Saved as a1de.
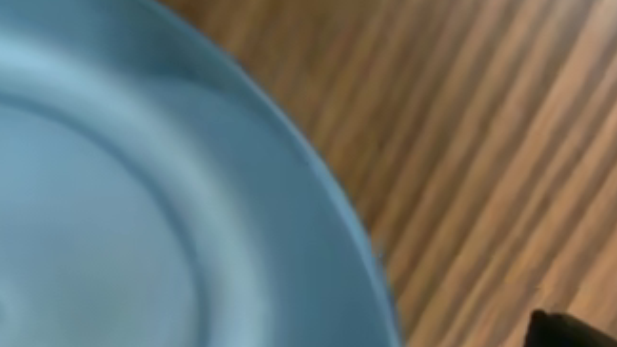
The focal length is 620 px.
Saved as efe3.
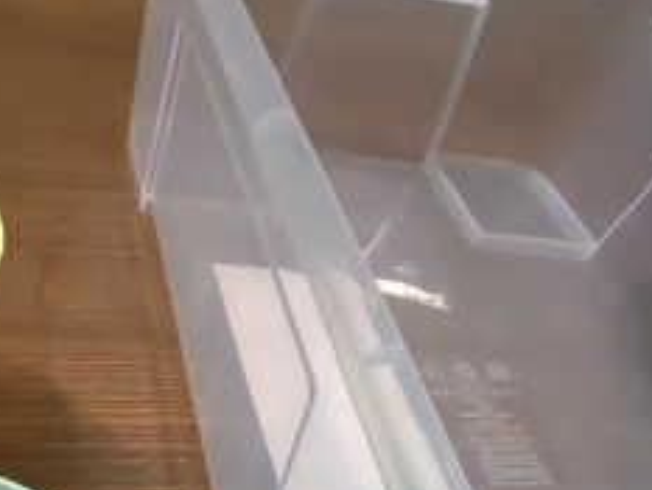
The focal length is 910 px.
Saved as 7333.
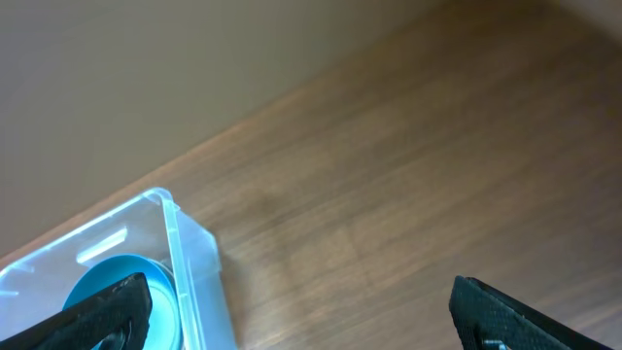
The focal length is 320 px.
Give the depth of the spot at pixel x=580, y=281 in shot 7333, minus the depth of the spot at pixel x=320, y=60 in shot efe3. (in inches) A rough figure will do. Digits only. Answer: -5
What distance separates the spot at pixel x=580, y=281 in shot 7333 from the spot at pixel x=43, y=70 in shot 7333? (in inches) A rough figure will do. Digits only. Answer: 27
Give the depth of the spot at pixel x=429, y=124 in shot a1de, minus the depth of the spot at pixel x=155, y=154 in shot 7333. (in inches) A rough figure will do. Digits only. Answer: -17
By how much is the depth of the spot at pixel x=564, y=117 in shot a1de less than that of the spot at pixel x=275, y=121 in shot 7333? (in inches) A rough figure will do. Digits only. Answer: 17
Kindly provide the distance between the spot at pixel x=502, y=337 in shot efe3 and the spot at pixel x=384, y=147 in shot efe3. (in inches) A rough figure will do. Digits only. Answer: 5
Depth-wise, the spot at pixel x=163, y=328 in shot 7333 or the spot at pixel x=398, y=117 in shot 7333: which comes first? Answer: spot at pixel x=163, y=328 in shot 7333
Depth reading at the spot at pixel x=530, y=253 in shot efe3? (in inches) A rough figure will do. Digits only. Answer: 19
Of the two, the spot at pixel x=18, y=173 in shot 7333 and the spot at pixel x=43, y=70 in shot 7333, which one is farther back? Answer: spot at pixel x=18, y=173 in shot 7333
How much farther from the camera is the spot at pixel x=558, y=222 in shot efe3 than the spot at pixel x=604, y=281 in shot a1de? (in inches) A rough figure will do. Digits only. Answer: 14
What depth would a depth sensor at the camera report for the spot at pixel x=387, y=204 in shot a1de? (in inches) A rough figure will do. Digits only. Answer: 6
